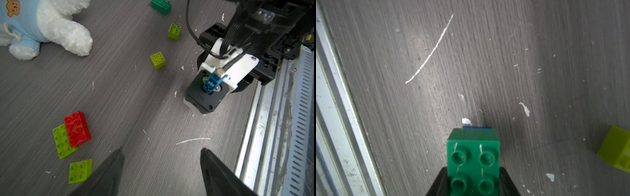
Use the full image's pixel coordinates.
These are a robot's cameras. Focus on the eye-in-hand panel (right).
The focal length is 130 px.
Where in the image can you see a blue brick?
(475, 129)

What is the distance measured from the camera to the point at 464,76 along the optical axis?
130mm

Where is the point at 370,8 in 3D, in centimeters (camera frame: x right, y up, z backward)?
(-10.0, 8.2, -13.1)

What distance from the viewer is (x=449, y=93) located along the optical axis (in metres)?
0.135

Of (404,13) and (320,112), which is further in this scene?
(320,112)

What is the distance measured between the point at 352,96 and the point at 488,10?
167mm

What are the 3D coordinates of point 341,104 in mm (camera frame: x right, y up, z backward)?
(-147, -7, -150)

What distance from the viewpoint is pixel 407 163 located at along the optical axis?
152 millimetres

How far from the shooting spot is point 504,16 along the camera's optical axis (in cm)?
11.9

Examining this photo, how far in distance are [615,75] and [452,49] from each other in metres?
0.152

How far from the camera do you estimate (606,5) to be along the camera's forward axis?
10.9 cm

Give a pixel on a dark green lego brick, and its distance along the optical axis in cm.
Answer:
[473,158], 7.7 cm

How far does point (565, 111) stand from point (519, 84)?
2.01 inches

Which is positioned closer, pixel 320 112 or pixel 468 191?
pixel 468 191

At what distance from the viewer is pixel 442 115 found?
13.9 centimetres

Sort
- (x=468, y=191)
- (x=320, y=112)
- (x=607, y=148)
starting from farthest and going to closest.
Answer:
(x=320, y=112)
(x=607, y=148)
(x=468, y=191)

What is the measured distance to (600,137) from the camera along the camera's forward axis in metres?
0.125

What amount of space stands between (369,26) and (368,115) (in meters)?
0.087

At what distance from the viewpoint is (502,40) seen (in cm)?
12.2
